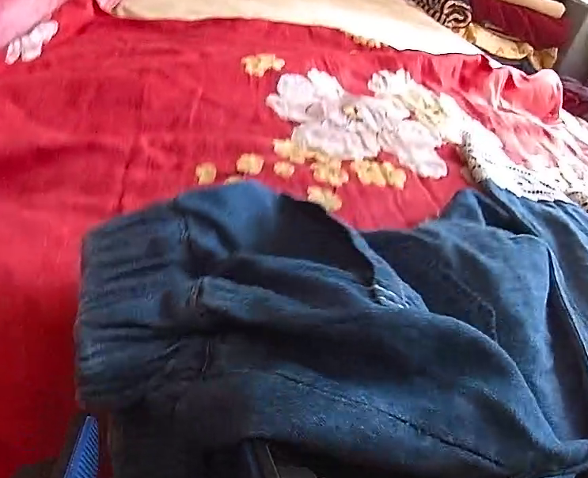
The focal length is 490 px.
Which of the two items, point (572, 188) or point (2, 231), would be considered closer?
point (2, 231)

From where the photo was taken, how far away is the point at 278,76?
0.43m

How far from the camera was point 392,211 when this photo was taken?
12.78 inches

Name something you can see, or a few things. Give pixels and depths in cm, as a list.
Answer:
- red floral bedspread [43,161]: 28.7 cm
- blue jeans [360,344]: 12.8 cm

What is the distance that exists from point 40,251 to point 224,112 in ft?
0.65

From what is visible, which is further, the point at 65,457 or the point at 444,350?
the point at 444,350

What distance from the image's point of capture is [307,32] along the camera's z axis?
0.60m

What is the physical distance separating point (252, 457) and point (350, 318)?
0.158 ft

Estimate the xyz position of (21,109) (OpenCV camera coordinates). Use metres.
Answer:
(-0.192, -0.103, 0.311)

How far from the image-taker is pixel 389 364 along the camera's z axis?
5.07 inches

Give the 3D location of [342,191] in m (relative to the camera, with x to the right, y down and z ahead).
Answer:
(0.033, -0.032, 0.327)

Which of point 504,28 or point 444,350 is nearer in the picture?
point 444,350

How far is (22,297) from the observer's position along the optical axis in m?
0.19

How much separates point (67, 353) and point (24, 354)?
0.02m

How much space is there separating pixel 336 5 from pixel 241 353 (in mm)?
1138

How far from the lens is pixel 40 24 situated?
0.48 meters

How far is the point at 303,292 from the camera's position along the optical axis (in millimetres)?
140

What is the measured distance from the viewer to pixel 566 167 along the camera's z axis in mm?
530
